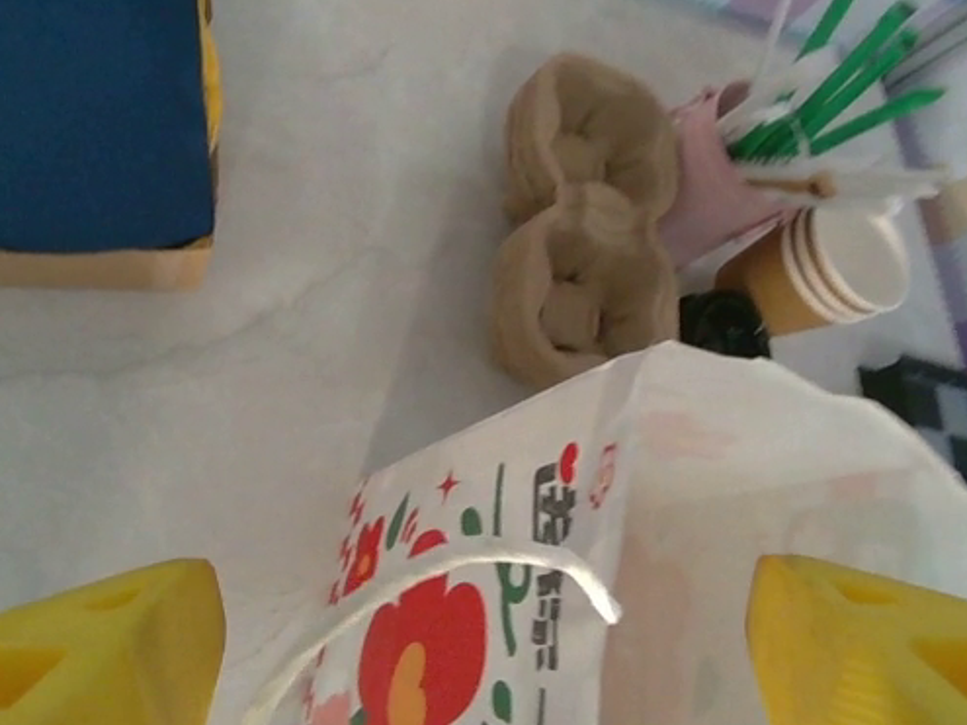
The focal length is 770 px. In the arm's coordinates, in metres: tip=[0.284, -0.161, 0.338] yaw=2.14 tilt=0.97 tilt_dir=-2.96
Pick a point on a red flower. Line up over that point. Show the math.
Red flower: pixel (368, 559)
Spot straight below the gripper: (151, 633)
Gap right in the picture ≈ 0.075 m
Gap up in the picture ≈ 0.029 m
Picture right, in the arm's axes = (cos(yaw), sin(yaw)) = (cos(2.14), sin(2.14)) = (-0.539, 0.842)
Picture up, in the arm's axes = (-sin(yaw), cos(yaw)) = (-0.842, -0.539)
Move = gap right × picture right + gap up × picture up = 0.075 × (-0.539, 0.842) + 0.029 × (-0.842, -0.539) = (-0.065, 0.048) m
Target = tip + move = (0.284, -0.161) + (-0.065, 0.048) = (0.219, -0.113) m
Distance to move = √((-0.065)² + 0.048²) = 0.081 m
Lined up to begin with (within 0.02 m)? 0.081 ≥ 0.02, so no
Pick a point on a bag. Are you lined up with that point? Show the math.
Bag: pixel (798, 479)
Spot straight below the gripper: (151, 633)
Gap right in the picture ≈ 0.175 m
Gap up in the picture ≈ 0.046 m
Picture right, in the arm's axes = (cos(yaw), sin(yaw)) = (cos(2.14), sin(2.14)) = (-0.539, 0.842)
Picture up, in the arm's axes = (-sin(yaw), cos(yaw)) = (-0.842, -0.539)
Move = gap right × picture right + gap up × picture up = 0.175 × (-0.539, 0.842) + 0.046 × (-0.842, -0.539) = (-0.133, 0.123) m
Target = tip + move = (0.284, -0.161) + (-0.133, 0.123) = (0.151, -0.038) m
Distance to move = √((-0.133)² + 0.123²) = 0.181 m
Lined up (within 0.02 m)? 0.181 ≥ 0.02, so no
